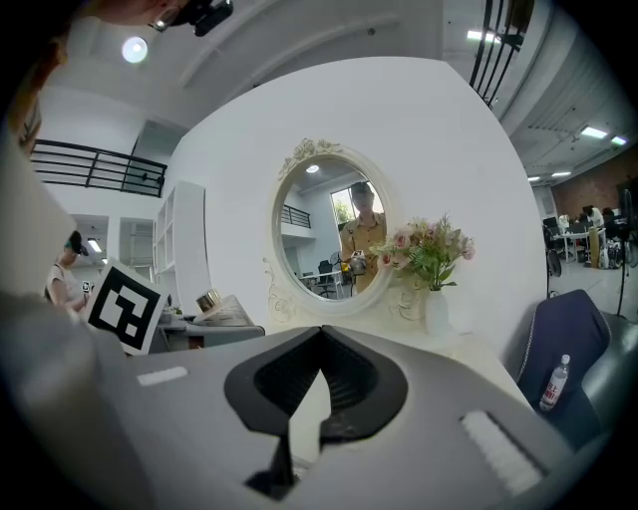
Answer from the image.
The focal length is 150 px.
Query: In this picture, how far from the camera is pixel <332, 223>, in cm? Digits only.
Result: 55.6
Query: Which sits closer to the camera, pixel <248, 159> or pixel <279, 317>, in this frame?
Result: pixel <279, 317>
Query: At what distance from the camera does pixel <297, 289> appear, in cm? Digits only.
Result: 60.1
Query: How much farther from the camera is pixel <208, 133> than pixel <353, 308>, in cm? Digits only.
Result: 62.1
Query: How far does pixel <237, 189> lie from the point of view of this shot, in cm? Digits only.
Result: 77.9
Query: Report the point-to-point distance between pixel <353, 308> and pixel <237, 189>. (Unit: cm) Digits only.
Result: 86.8
